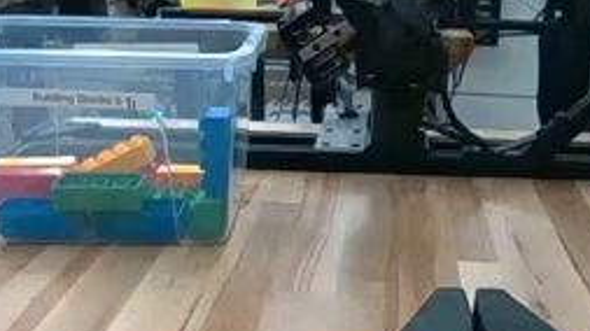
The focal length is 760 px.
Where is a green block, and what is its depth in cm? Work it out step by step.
Location: (87, 189)
Edges: (52, 193), (148, 193)
Apparent size = 148 − 52 = 96 px
Real size ≈ 7.0 cm
Distance = focal length × real size / apparent size = 760 × 7.0 / 96 = 55.4 cm
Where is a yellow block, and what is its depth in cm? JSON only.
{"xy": [129, 155], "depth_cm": 54.9}
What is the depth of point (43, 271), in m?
0.529
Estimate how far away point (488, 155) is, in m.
0.764
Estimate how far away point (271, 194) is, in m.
0.694
